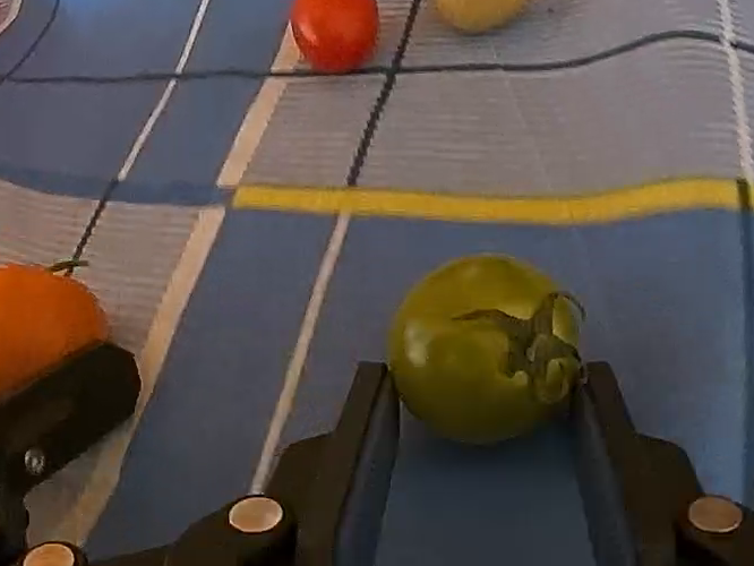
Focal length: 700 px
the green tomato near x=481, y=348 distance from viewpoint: 0.103 m
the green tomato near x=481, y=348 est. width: 0.031 m
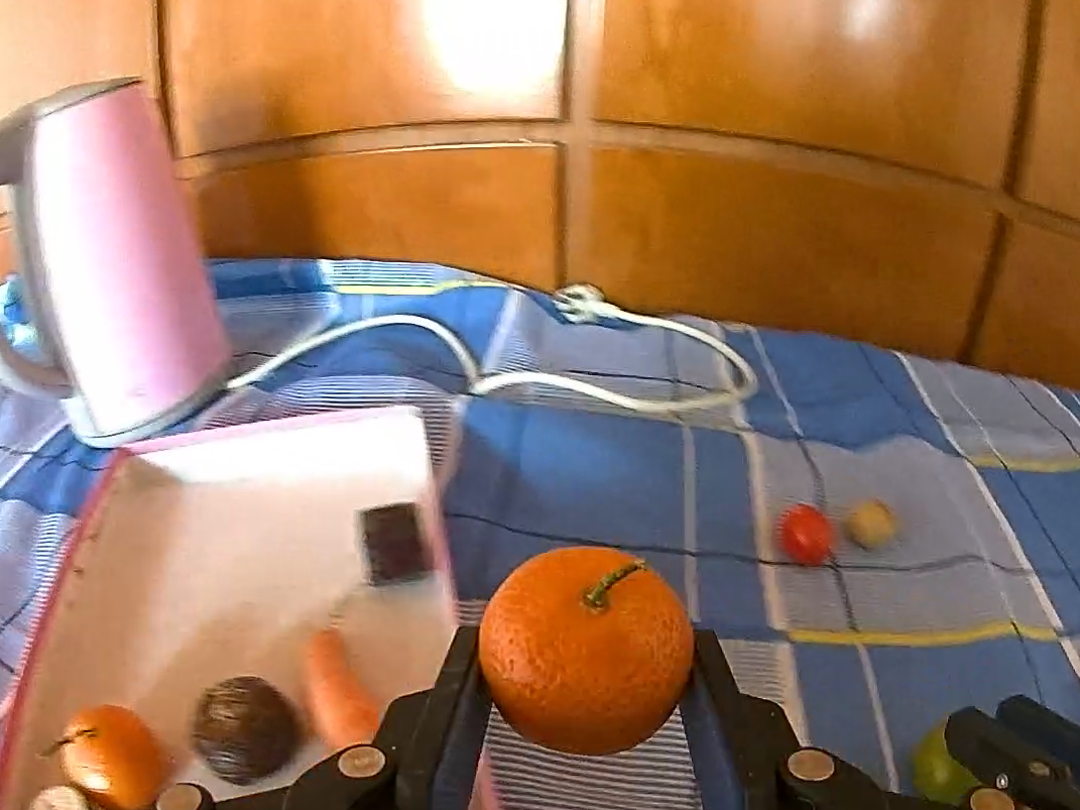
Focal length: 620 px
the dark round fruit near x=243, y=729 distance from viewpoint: 0.173 m
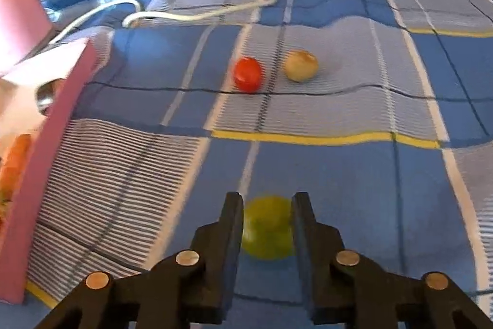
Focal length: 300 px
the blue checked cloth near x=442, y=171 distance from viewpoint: 0.161 m
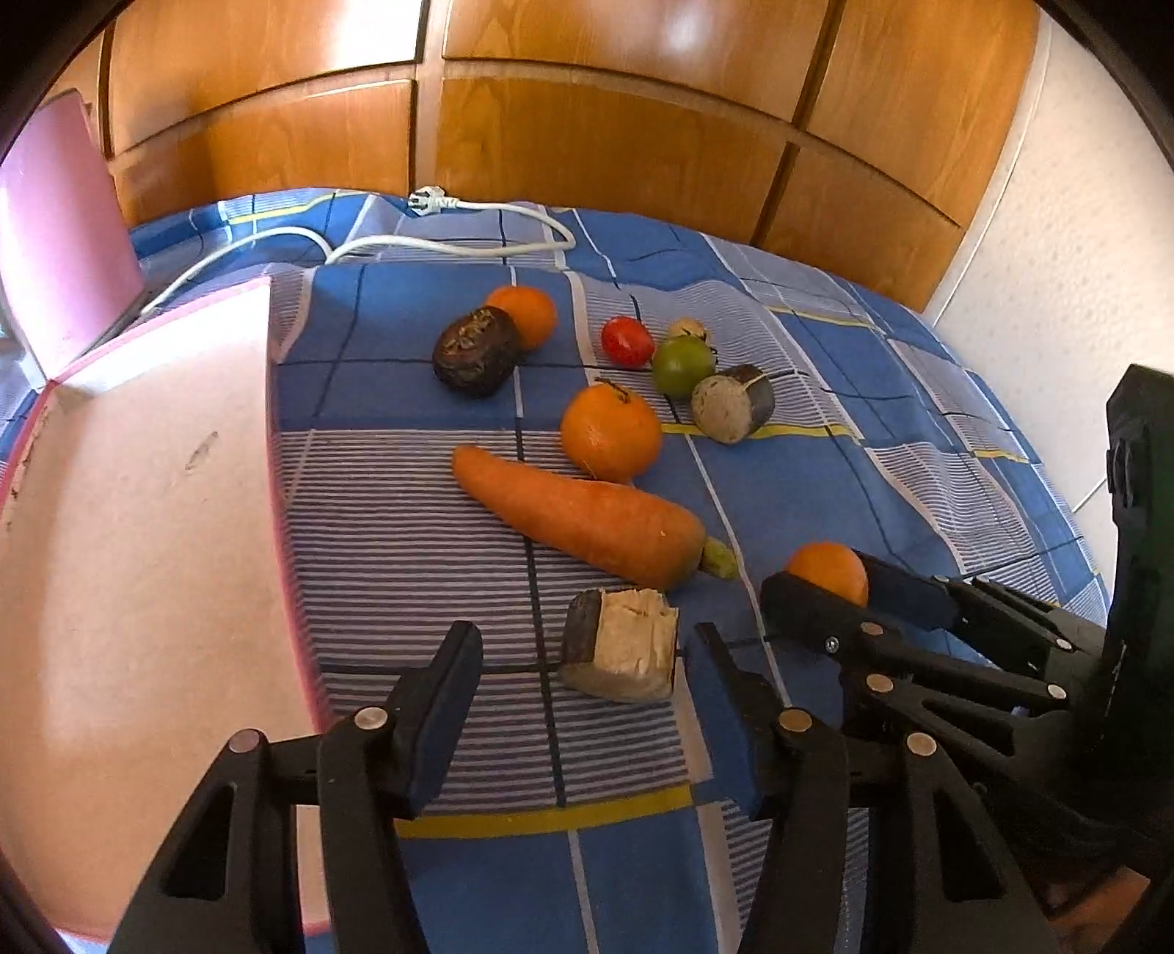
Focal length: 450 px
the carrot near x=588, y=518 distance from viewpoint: 0.141 m
